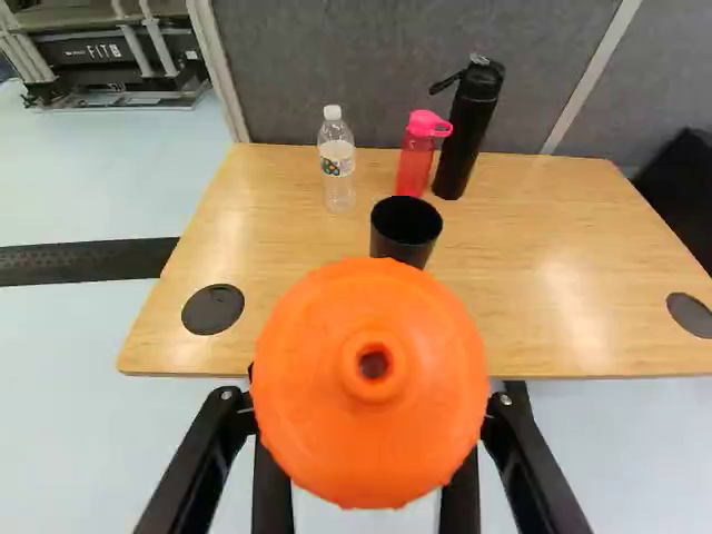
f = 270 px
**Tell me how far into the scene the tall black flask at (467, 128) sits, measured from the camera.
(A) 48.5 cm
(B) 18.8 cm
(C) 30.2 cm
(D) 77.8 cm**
(A)

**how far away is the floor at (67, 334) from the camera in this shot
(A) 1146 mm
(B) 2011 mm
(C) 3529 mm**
(A)

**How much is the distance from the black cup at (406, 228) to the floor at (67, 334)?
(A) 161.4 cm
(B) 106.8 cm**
(A)

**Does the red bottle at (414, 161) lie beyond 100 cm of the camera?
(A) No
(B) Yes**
(A)

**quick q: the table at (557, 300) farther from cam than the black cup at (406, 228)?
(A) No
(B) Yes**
(B)

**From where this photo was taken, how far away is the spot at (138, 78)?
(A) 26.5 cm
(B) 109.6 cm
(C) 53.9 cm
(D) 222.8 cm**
(D)

